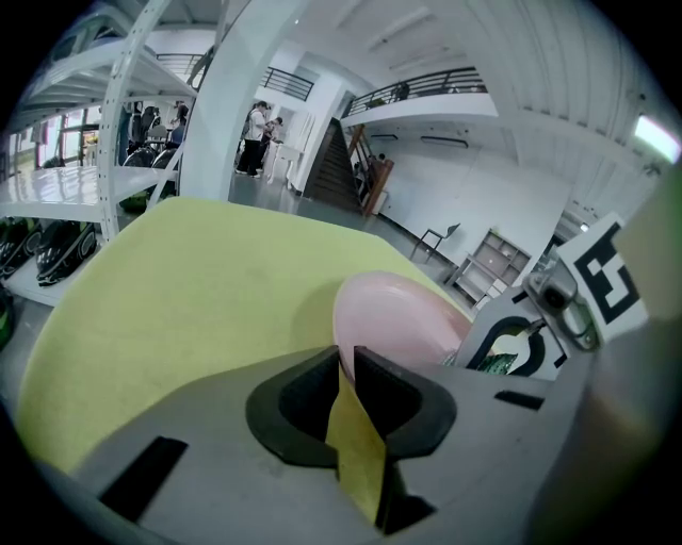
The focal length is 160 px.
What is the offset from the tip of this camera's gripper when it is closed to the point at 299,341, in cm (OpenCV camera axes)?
(-5.0, 1.3, 3.2)

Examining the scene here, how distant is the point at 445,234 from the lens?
2934mm

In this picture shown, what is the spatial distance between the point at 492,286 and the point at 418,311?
2.93 metres

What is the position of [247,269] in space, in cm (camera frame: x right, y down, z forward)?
(-12.1, -0.1, 18.4)

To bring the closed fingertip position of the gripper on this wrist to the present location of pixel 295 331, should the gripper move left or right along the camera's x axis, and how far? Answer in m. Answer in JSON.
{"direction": "left", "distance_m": 0.055}

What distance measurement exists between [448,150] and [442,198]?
3.861 feet

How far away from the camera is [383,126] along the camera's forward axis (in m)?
3.30

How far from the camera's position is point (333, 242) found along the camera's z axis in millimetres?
360

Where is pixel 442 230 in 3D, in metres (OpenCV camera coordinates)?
(2.034, -0.831, 2.987)

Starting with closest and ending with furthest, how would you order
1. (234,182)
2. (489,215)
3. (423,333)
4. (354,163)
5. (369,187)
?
(423,333) → (234,182) → (489,215) → (369,187) → (354,163)

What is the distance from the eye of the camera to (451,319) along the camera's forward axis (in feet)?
0.68

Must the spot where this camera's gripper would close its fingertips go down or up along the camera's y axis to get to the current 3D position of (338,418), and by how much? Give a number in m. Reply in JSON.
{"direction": "down", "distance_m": 0.066}

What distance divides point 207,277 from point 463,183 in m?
3.93

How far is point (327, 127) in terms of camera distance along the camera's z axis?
1991 mm

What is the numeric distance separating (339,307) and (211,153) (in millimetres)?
882

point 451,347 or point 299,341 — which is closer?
point 299,341

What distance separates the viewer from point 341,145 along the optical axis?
150.65 inches

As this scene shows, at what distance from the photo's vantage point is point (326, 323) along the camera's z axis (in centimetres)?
17.5

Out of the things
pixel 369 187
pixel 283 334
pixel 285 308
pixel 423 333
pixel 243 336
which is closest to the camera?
pixel 243 336

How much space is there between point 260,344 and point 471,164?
4.10m

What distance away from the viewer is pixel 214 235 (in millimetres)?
203

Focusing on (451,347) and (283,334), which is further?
(451,347)

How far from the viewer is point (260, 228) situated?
277 millimetres

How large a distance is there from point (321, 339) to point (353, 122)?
17.789 ft

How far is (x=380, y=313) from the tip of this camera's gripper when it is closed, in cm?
8.4

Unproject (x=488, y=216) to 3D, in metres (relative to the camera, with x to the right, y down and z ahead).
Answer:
(2.622, -0.984, 2.274)

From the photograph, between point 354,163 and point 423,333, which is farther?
point 354,163
